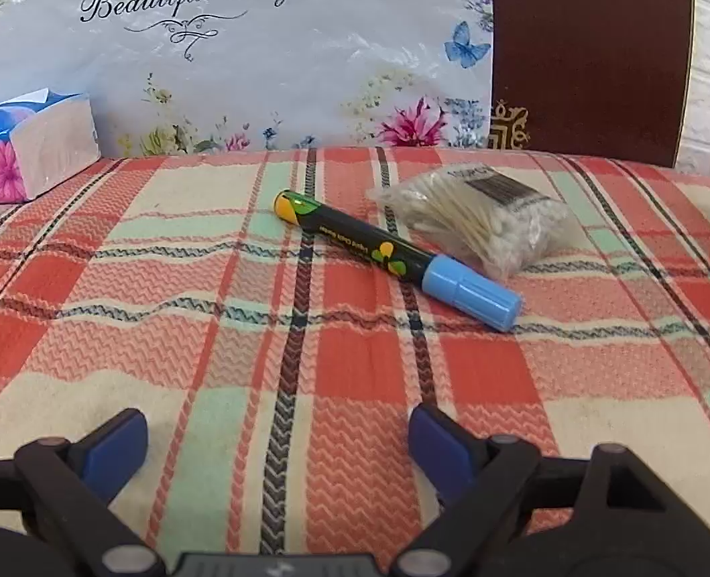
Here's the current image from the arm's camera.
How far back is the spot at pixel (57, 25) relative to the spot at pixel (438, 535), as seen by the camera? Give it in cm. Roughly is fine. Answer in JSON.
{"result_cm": 25}
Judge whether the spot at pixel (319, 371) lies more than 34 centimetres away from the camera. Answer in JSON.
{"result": false}
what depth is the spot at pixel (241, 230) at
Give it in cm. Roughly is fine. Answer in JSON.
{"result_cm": 26}
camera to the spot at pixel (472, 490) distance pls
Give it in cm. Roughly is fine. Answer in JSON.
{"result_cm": 8}
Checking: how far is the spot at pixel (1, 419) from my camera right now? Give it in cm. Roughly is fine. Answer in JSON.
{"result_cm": 14}
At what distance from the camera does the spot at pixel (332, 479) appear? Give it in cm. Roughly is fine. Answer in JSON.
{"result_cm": 14}
